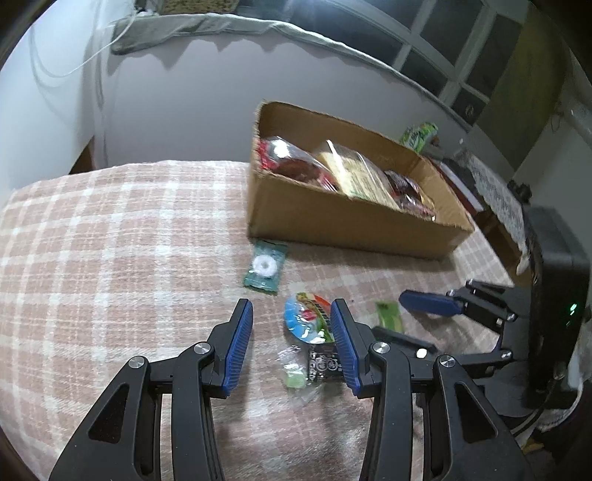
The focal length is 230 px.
Query: What is the true 3D distance from the surface at (335, 74) to the surface at (142, 228), in centimetres? Roughly is fine. Answer in JSON.
Result: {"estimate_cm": 67}
Query: How far is the surface at (378, 66) from me, looking through this camera, in centimetres? Roughly is fine. Answer in JSON.
Result: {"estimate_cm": 52}
Query: What's the camera's distance to the surface at (142, 228), in centimetres? Roughly is fine. Answer in JSON.
Result: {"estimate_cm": 16}
Query: Can you tell me which is farther away, the surface at (222, 96) or the surface at (457, 272)? Answer in JSON.
Result: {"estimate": "surface at (222, 96)"}
Query: As seen in the photo, which lies farther from the camera: the surface at (342, 78) or the surface at (366, 407)? Answer in JSON.
Result: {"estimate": "surface at (342, 78)"}
Query: From the surface at (457, 272), how far is the surface at (366, 407), in centimetres? Roughly is fine. Answer in JSON.
Result: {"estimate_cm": 23}
